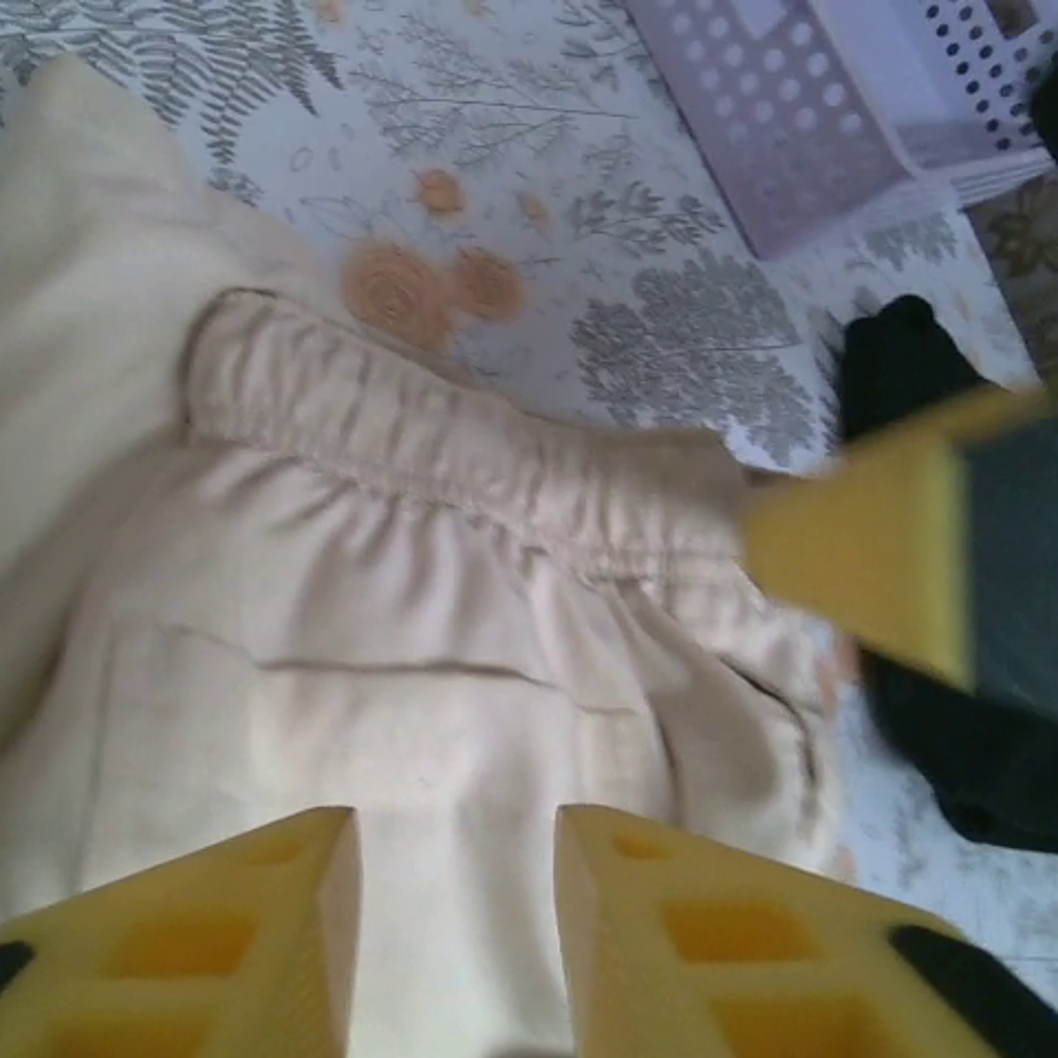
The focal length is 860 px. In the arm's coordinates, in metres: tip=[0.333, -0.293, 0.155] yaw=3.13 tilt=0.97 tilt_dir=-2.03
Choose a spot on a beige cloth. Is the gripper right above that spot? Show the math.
Beige cloth: at (311, 574)
Where the gripper would land: (152, 864)
Gap right in the image ≈ 0.013 m
Gap up in the image ≈ 0.058 m
Image right, in the arm's axes = (cos(yaw), sin(yaw)) = (cos(3.13), sin(3.13)) = (-1.000, 0.012)
Image up, in the arm's axes = (-sin(yaw), cos(yaw)) = (-0.012, -1.000)
Move = gap right × image right + gap up × image up = 0.013 × (-1.000, 0.012) + 0.058 × (-0.012, -1.000) = (-0.014, -0.058) m
New position = tip + move = (0.333, -0.293) + (-0.014, -0.058) = (0.319, -0.351) m
Distance to move = √((-0.014)² + (-0.058)²) = 0.060 m
Lined up (within 0.02 m)? 0.060 ≥ 0.02, so no
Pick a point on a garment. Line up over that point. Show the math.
Garment: at (1017, 781)
Where the gripper would land: (152, 864)
Gap right in the image ≈ 0.343 m
Gap up in the image ≈ 0.032 m
Image right, in the arm's axes = (cos(yaw), sin(yaw)) = (cos(3.13), sin(3.13)) = (-1.000, 0.012)
Image up, in the arm's axes = (-sin(yaw), cos(yaw)) = (-0.012, -1.000)
Move = gap right × image right + gap up × image up = 0.343 × (-1.000, 0.012) + 0.032 × (-0.012, -1.000) = (-0.343, -0.028) m
New position = tip + move = (0.333, -0.293) + (-0.343, -0.028) = (-0.010, -0.321) m
Distance to move = √((-0.343)² + (-0.028)²) = 0.344 m
Already lined up (within 0.02 m)? 0.344 ≥ 0.02, so no
